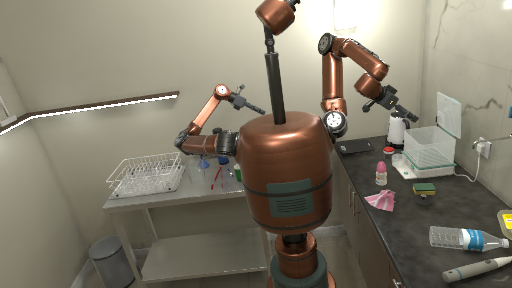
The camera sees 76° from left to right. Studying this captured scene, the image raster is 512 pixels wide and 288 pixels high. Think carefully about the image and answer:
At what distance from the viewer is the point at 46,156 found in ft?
8.049

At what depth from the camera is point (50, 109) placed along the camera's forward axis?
230.1cm

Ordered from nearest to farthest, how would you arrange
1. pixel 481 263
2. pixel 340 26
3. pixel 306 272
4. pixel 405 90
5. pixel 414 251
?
pixel 481 263
pixel 414 251
pixel 306 272
pixel 340 26
pixel 405 90

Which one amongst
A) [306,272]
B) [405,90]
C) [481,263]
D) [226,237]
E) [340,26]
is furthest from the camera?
[226,237]

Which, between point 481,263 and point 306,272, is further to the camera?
point 306,272

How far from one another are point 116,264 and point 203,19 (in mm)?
1876

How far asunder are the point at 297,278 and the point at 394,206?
600 millimetres

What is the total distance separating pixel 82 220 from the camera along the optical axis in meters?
2.696

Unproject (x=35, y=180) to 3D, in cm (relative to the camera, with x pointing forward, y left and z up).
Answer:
(231.1, 156.1, -25.8)

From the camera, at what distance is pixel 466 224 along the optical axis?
1.445 meters

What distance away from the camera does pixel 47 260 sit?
2.323 meters

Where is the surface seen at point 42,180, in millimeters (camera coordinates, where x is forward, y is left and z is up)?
(2379, 1556, -266)

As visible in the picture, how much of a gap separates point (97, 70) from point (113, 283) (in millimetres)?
1585

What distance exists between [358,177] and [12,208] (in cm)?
217.4

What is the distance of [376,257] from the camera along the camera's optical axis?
1.736 metres

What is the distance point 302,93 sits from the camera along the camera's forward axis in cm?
224.8

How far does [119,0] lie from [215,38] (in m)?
0.621

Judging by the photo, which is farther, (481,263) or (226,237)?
(226,237)

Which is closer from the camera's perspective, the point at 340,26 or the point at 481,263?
the point at 481,263

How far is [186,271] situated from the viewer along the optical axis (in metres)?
2.347

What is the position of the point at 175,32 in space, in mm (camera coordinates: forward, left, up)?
(2086, 514, 712)

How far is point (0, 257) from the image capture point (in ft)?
6.404

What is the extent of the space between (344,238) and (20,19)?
2785 mm
